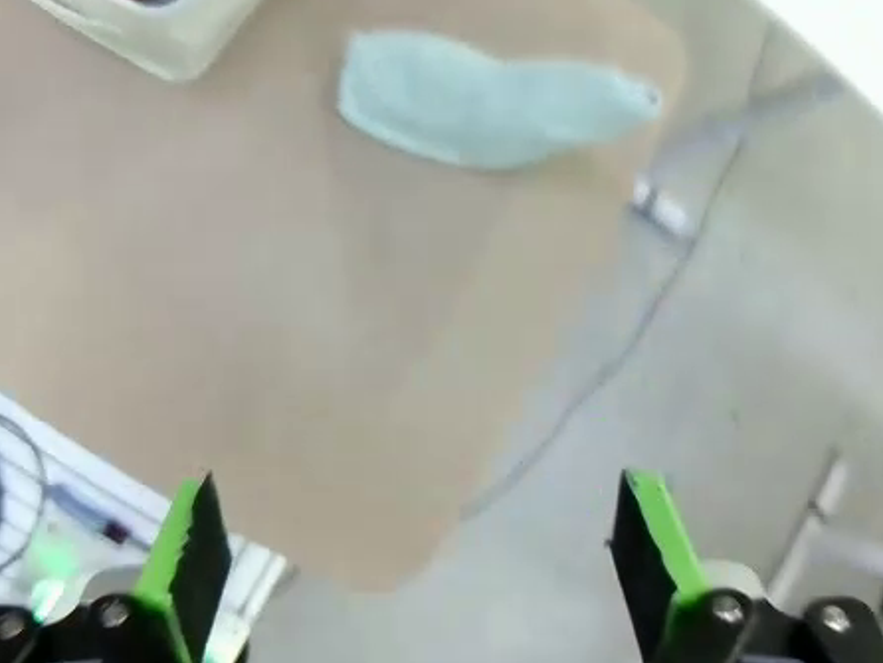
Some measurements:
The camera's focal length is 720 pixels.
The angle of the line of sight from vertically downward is 14°.
